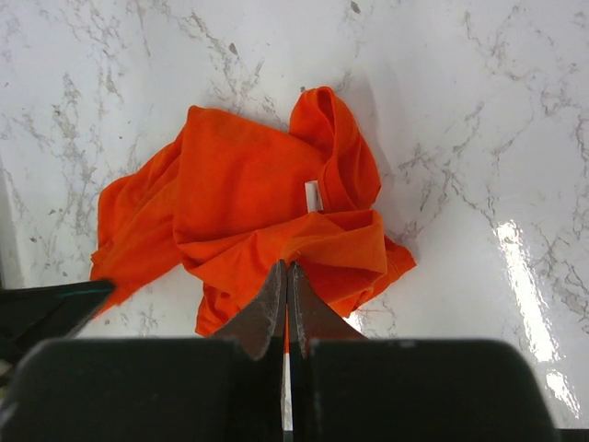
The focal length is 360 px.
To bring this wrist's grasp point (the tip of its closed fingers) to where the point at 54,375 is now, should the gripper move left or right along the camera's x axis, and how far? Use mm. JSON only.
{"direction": "left", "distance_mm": 20}

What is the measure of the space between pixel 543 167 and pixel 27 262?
2.166ft

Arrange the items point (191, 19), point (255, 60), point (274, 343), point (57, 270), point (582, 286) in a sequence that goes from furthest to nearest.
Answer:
point (57, 270) → point (191, 19) → point (255, 60) → point (582, 286) → point (274, 343)

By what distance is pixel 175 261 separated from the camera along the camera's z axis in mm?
372

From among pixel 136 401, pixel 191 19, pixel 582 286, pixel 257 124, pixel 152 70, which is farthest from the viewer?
pixel 152 70

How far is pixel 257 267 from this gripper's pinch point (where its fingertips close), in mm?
157

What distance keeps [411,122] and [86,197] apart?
417mm

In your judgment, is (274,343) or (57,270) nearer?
(274,343)

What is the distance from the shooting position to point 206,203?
13.10 inches

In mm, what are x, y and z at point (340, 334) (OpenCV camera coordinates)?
(10, 25, 78)

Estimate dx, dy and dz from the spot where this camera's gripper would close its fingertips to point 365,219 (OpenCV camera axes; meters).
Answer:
(0.052, -0.022, 0.097)

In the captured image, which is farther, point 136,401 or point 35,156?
point 35,156

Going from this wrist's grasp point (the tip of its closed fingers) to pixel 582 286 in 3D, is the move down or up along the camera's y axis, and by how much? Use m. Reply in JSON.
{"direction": "down", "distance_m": 0.024}

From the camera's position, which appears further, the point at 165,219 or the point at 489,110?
the point at 165,219

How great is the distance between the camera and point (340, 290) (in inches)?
6.75

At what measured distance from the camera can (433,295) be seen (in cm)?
28.7

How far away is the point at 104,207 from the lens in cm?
42.7

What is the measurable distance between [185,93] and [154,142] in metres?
0.069

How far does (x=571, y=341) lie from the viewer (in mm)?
247

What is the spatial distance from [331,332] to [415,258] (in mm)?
231

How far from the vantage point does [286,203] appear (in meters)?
0.314

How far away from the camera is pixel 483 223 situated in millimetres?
269

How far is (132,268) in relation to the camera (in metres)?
0.356

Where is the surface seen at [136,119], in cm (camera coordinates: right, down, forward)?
(-18.8, -12.3, 43.0)

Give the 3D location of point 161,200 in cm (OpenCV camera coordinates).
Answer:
(-13.5, -2.2, 37.0)

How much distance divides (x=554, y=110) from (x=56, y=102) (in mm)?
580

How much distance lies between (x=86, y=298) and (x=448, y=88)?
339 mm
